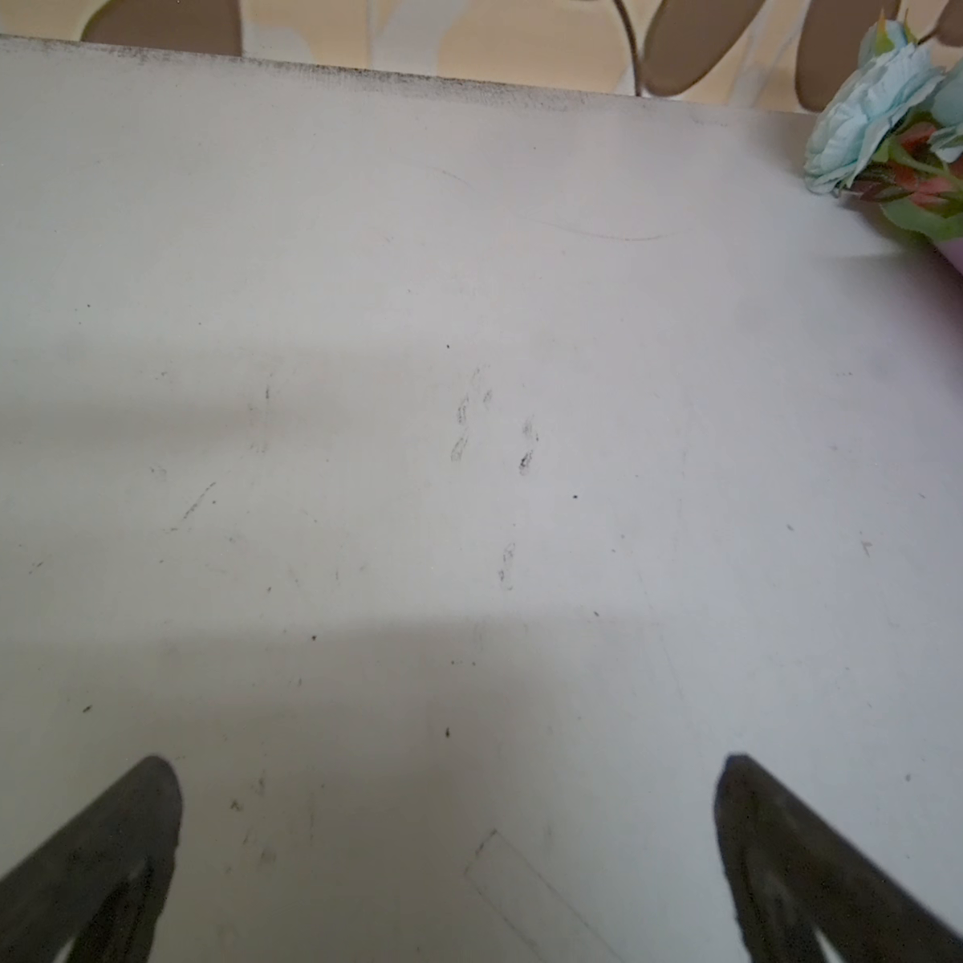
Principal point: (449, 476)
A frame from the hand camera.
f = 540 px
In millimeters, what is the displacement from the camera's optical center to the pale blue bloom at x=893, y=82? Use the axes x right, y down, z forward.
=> 236, -198, 284
